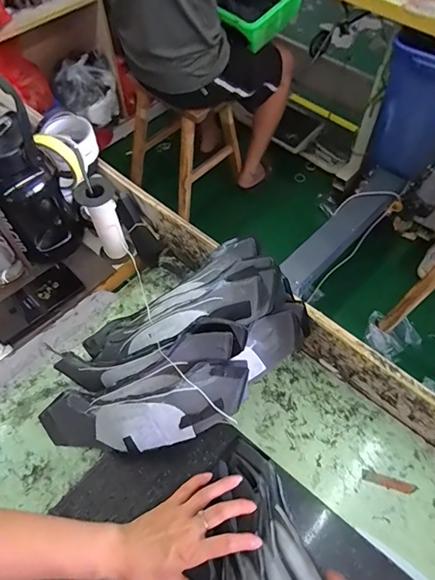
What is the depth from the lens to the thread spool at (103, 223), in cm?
64.2
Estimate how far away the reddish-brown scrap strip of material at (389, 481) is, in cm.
55.1
